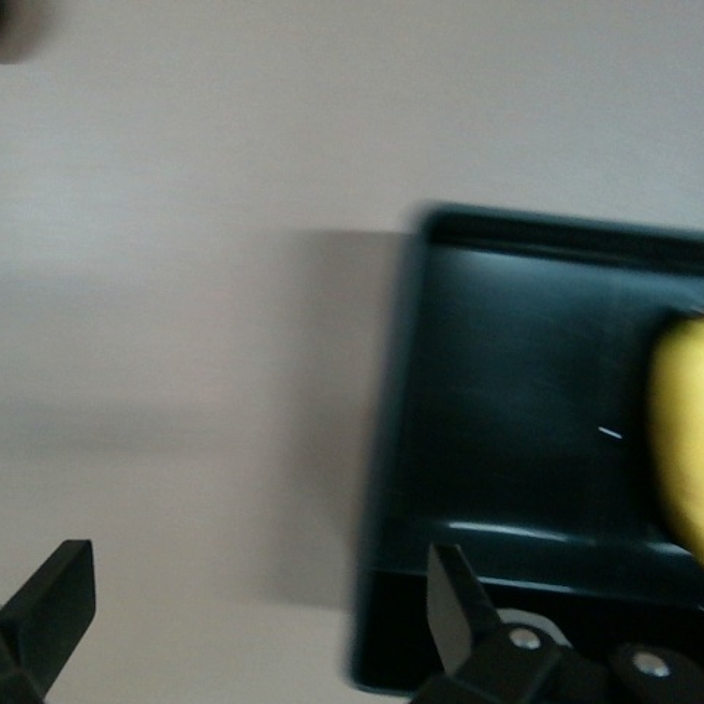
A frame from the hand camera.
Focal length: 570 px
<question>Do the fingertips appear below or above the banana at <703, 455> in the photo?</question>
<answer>below</answer>
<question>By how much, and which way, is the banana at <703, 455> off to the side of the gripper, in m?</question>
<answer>right: 0.239</answer>
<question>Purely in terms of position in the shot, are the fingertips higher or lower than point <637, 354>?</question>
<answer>lower</answer>
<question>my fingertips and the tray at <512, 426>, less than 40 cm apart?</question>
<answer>yes</answer>
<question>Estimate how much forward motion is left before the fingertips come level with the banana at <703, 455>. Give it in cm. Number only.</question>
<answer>15.3</answer>
